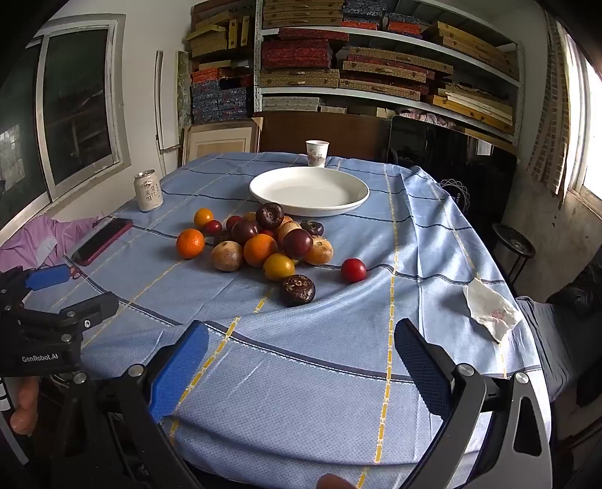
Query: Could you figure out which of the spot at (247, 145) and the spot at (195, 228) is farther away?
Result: The spot at (247, 145)
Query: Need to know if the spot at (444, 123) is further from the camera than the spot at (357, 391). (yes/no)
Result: Yes
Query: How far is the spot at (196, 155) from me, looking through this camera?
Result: Approximately 151.7 cm
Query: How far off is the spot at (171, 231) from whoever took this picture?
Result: Approximately 38.9 cm
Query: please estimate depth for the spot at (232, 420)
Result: Approximately 13.9 cm
